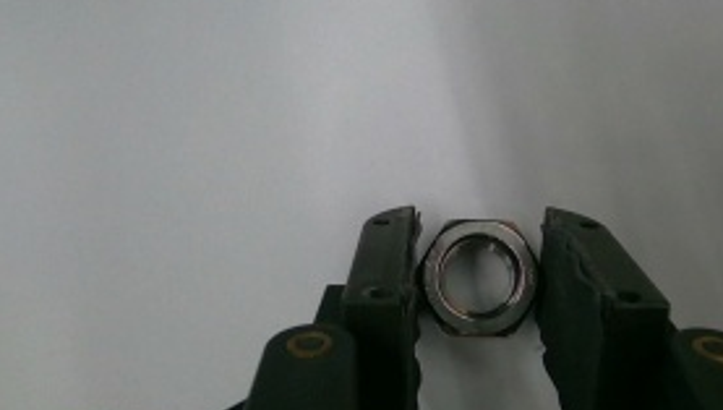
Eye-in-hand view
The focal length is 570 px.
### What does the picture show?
A metal hex nut sits between the two black jaws of a gripper, against a plain pale grey surface.

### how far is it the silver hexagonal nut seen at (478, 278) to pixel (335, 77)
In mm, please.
Somewhere around 57 millimeters.

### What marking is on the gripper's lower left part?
A gold or brown ring

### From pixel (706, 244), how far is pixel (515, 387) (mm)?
Roughly 48 millimeters in a straight line.

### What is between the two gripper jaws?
A metal hex nut

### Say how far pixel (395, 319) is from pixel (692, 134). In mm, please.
I get 83 millimeters.

